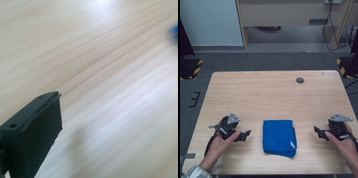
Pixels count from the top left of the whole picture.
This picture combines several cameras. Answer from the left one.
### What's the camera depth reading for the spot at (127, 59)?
Around 148 millimeters

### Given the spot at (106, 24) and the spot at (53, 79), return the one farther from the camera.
The spot at (106, 24)

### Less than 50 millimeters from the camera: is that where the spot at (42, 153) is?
No

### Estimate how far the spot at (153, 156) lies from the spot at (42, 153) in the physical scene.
Around 76 millimeters

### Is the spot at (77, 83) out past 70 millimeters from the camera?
Yes

